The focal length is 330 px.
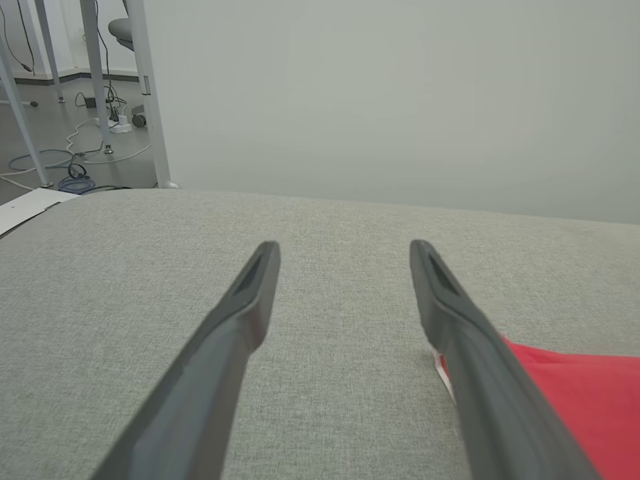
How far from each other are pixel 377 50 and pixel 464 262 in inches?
16.14

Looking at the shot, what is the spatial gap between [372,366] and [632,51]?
719 mm

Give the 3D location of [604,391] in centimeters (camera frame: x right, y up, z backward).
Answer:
(18.0, -9.7, -19.8)

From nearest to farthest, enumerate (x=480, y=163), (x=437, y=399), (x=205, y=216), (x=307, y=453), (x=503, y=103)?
(x=307, y=453) → (x=437, y=399) → (x=205, y=216) → (x=503, y=103) → (x=480, y=163)

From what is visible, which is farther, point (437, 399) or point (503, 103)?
point (503, 103)

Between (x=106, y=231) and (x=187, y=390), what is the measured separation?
355mm

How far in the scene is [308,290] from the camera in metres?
0.286

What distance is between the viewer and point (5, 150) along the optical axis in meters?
1.413

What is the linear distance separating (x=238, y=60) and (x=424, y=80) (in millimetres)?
330

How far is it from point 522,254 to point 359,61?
41.5 centimetres

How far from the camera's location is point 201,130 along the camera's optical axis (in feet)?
2.116

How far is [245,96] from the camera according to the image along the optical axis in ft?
1.973

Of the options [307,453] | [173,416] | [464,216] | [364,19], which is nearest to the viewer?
[173,416]

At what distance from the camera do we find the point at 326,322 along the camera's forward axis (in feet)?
0.849

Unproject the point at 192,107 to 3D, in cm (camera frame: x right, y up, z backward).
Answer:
(-24.2, 25.3, -61.9)

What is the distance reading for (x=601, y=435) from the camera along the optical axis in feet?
0.601

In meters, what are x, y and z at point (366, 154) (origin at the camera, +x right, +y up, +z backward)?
(0.093, 0.173, -0.656)

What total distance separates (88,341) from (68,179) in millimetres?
1286

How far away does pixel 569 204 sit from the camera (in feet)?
2.300

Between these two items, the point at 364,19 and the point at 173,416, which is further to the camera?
the point at 364,19

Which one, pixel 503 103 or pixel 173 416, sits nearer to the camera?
pixel 173 416

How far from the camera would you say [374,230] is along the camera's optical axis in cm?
37.7

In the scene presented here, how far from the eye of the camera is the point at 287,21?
52.8 centimetres
